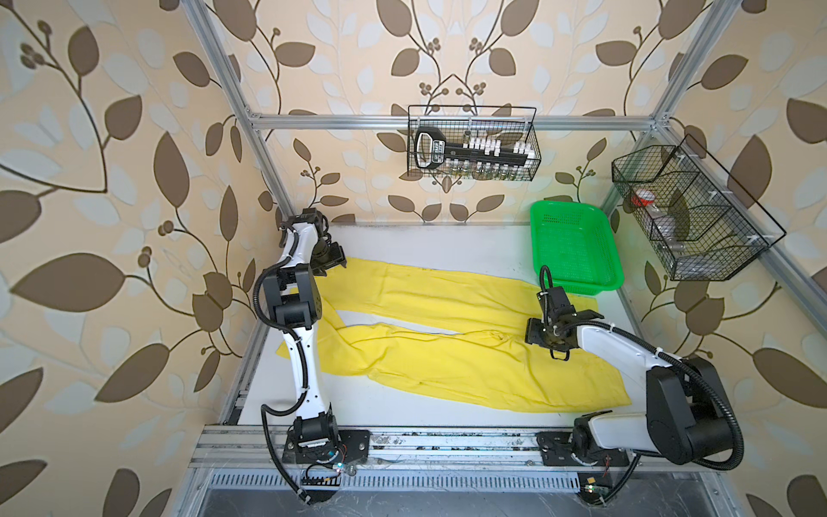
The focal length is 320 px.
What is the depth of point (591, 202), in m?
1.18
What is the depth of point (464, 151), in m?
0.85
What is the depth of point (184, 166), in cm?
71.8
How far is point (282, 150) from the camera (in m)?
1.02
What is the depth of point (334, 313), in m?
0.99
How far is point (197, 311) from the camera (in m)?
0.75
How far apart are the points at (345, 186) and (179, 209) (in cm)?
52.1
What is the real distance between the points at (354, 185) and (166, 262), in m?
0.60
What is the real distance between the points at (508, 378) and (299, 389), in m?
0.53
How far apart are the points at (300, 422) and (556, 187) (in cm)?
104.8
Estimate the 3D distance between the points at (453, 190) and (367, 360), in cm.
64.7
